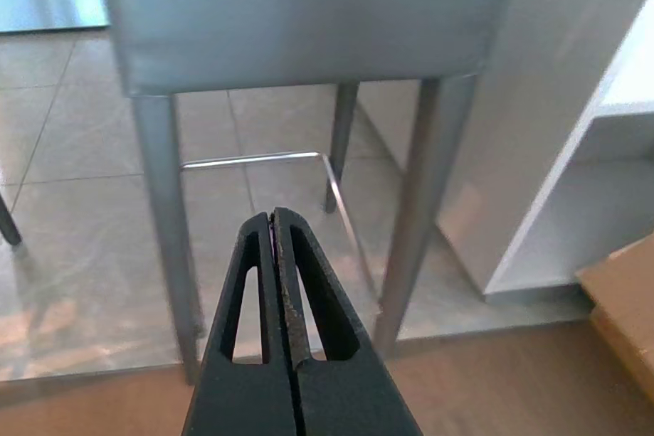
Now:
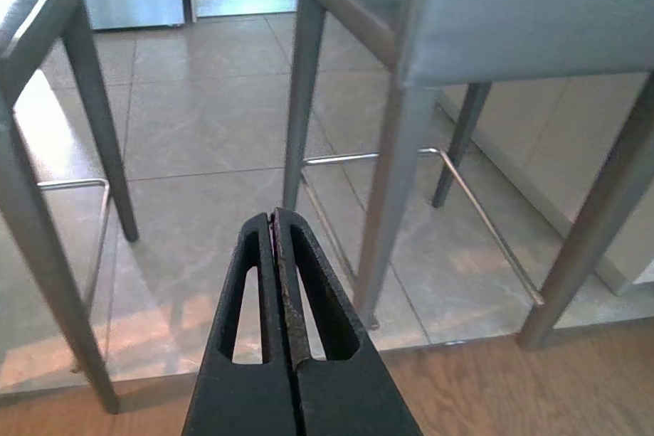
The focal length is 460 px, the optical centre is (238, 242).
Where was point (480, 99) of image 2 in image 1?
[349, 100]
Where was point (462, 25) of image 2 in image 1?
[164, 32]
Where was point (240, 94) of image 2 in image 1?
hidden
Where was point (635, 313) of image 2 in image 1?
[500, 322]
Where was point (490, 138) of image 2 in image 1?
[388, 142]
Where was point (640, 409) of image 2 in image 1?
[477, 421]
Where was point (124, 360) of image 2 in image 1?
out of view
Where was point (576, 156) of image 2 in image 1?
hidden
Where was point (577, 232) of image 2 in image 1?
[395, 241]
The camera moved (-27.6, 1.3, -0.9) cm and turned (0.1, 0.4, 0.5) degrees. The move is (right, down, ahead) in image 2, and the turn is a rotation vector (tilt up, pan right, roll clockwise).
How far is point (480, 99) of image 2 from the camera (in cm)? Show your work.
In image 1: (349, 100)
Lens distortion: small
Corrected for the turn = (349, 100) rotated by (-0.1, -0.4, -0.5) degrees = (344, 100)
Parallax in x = 344 - 480 = -136 px
Pixels from centre = 344 - 238 = 106 px
Depth = (focal length * move right - pixels from centre * move ahead) / parallax = (460 * (-27.6) - 106 * (-0.9)) / (-136) = (-12696 - (-95.4)) / (-136) = -12600.6 / (-136) = 92.7 cm
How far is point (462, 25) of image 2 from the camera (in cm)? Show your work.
In image 1: (164, 32)
Lens distortion: small
Corrected for the turn = (164, 32) rotated by (-0.1, -0.4, -0.5) degrees = (159, 33)
Parallax in x = 159 - 462 = -303 px
Pixels from centre = 159 - 238 = -79 px
Depth = (focal length * move right - pixels from centre * move ahead) / parallax = (460 * (-27.6) - (-79) * (-0.9)) / (-303) = (-12696 - 71.1) / (-303) = -12767.1 / (-303) = 42.1 cm
